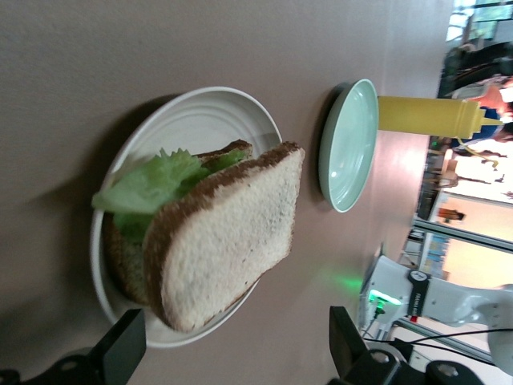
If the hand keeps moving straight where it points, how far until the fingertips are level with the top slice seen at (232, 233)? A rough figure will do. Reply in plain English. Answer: The approach-axis offset between the TCP and the top slice seen at (232, 233) is 4 centimetres.
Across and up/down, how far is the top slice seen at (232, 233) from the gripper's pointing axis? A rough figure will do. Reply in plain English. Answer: To line the gripper up with the top slice seen at (232, 233) in its own frame, it should move 1 centimetre left and 4 centimetres up.
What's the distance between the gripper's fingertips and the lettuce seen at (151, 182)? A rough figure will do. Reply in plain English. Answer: The lettuce seen at (151, 182) is located 9 centimetres from the end effector's fingertips.
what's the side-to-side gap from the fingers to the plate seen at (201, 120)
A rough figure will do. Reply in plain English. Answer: I need to move sideways to line up with the plate seen at (201, 120), and the move is 3 centimetres left.
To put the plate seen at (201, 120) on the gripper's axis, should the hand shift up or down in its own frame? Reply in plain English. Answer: To aim directly at the plate seen at (201, 120), the end effector must shift, in its own frame, up.
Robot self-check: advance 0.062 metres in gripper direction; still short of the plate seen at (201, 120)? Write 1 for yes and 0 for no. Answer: 1
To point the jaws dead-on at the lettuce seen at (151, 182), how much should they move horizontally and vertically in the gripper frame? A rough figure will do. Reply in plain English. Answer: In the gripper's own frame, pointing the fingers straight at the lettuce seen at (151, 182) calls for a shift of 5 centimetres left and 7 centimetres up.
